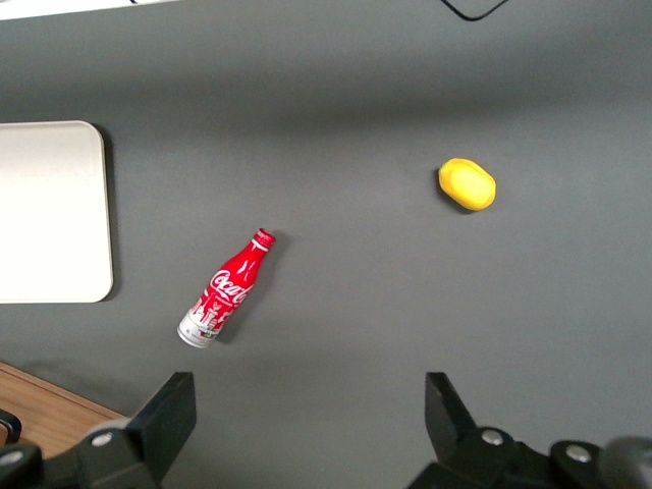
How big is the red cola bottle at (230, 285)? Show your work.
Real span ~ 19.6 cm
Edge pixels: (188, 343), (269, 232)
Apparent span = sqrt((269 - 188)**2 + (343 - 232)**2) = 137 px
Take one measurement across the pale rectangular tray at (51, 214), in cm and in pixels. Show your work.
Real span ~ 27.8 cm
Edge pixels: (57, 121), (57, 303)
Apparent span = 303 - 121 = 182 px
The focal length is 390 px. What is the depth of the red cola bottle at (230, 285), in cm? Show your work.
Depth = focal length * real span / apparent span = 390 * 19.6 / 137 = 55.8 cm
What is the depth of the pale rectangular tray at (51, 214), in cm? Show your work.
Depth = focal length * real span / apparent span = 390 * 27.8 / 182 = 59.6 cm
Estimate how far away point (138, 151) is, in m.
0.58
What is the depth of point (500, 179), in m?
0.55
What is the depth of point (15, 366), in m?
0.62
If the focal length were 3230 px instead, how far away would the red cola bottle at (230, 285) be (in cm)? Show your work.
Depth = focal length * real span / apparent span = 3230 * 19.6 / 137 = 462.1 cm
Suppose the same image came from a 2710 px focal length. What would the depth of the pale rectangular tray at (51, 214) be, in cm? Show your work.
Depth = focal length * real span / apparent span = 2710 * 27.8 / 182 = 413.9 cm
